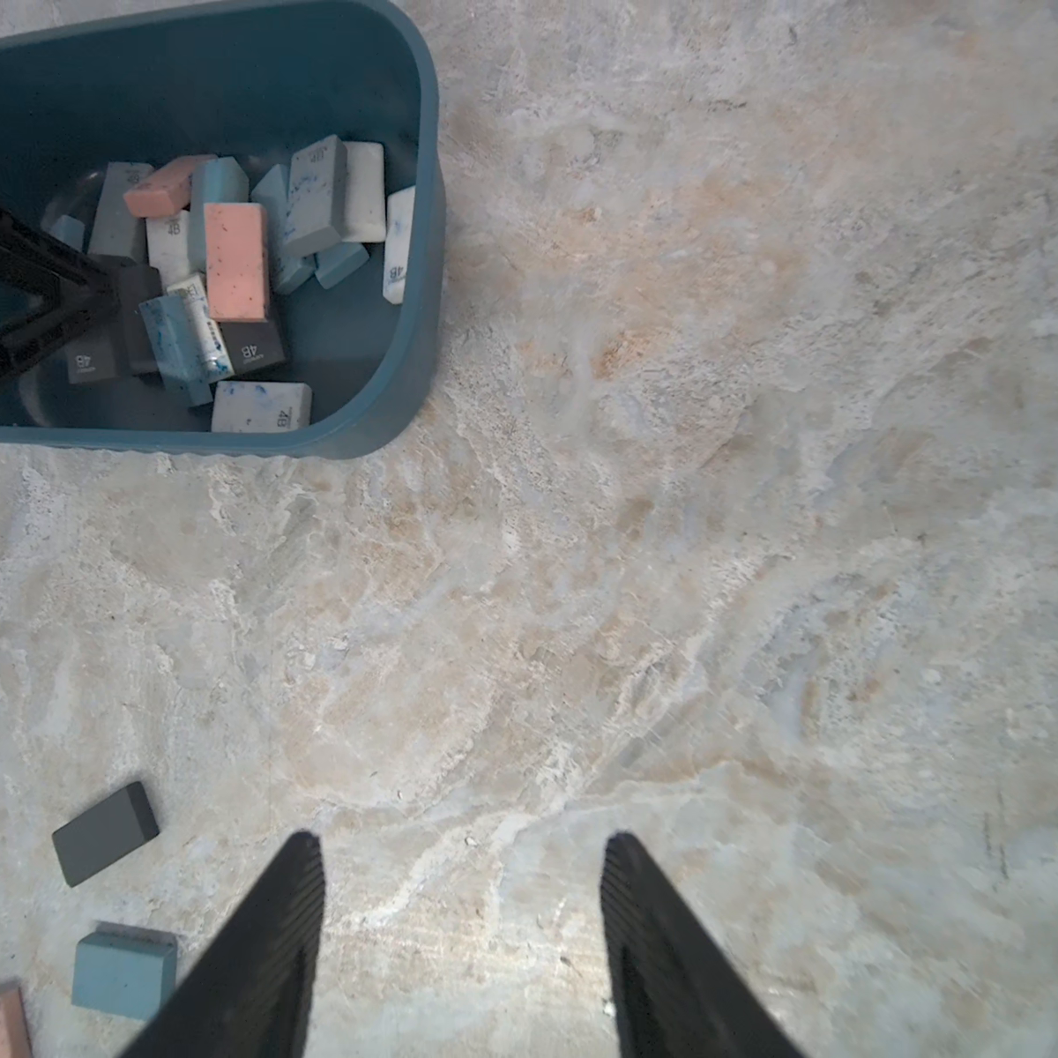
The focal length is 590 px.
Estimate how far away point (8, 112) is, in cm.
27.4
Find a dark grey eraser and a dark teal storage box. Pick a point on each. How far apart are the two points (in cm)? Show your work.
Dark grey eraser: pixel (114, 828), depth ≈ 26.2 cm
Dark teal storage box: pixel (214, 78), depth ≈ 25.6 cm
Gap in the image plane ≈ 30.8 cm
Depth gap = 26.2 - 25.6 = 0.6 cm
Distance = √(gap in the image plane² + depth gap²) = √(30.8² + 0.6²) = 30.8 cm
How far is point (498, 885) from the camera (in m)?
0.23
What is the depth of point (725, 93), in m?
0.25
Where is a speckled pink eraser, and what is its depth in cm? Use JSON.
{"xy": [237, 277], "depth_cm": 25.4}
